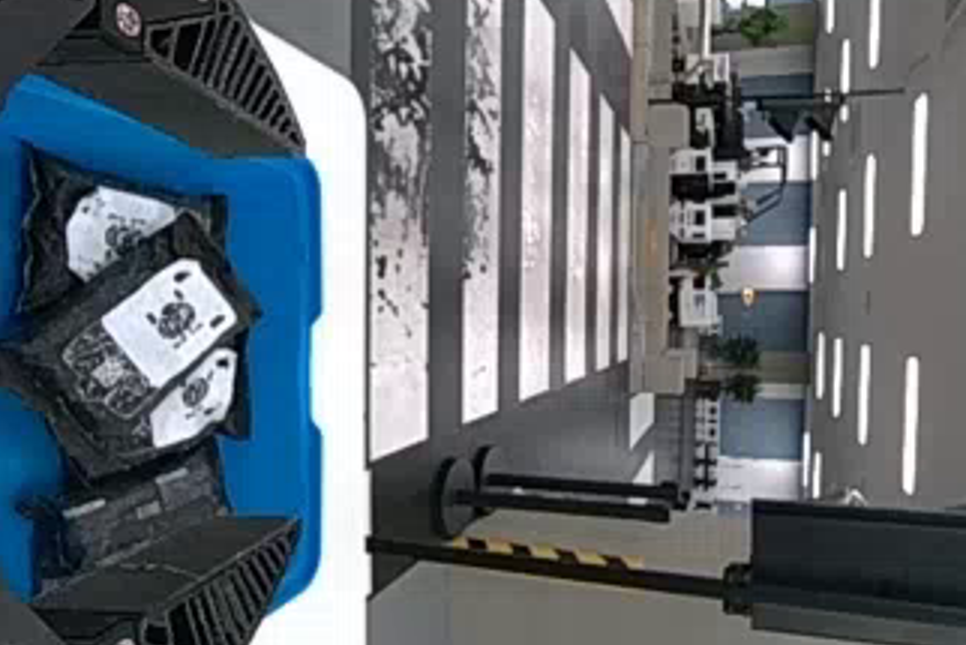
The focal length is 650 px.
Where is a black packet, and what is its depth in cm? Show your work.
Location: (118, 346)
Edge pixels: (51, 424), (245, 288)
Size in the image = √((245 - 51)² + (424 - 288)²) = 237 px
Real size ≈ 13.4 cm
Distance from the camera = focal length · real size / size in the image = 650 · 13.4 / 237 = 36.8 cm
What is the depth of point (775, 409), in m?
11.509
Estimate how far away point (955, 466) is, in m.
4.742
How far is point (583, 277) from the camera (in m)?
4.745
